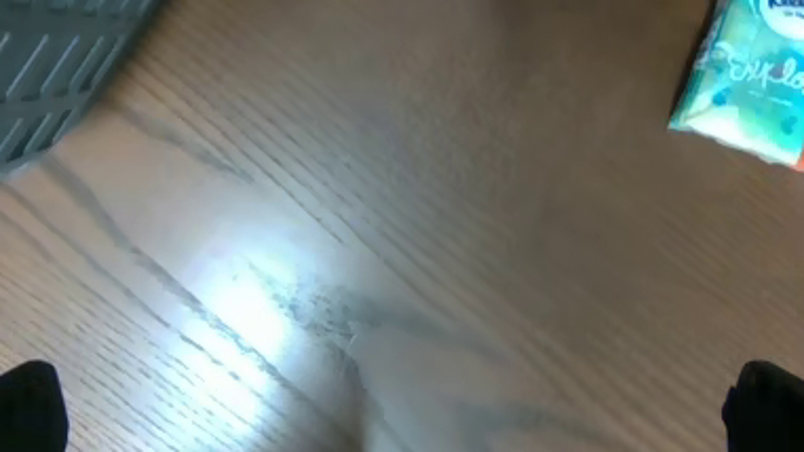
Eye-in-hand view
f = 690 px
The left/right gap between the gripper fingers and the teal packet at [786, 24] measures 16.4 cm right.
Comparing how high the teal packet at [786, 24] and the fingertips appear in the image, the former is higher.
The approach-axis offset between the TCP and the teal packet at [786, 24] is 20.7 cm.
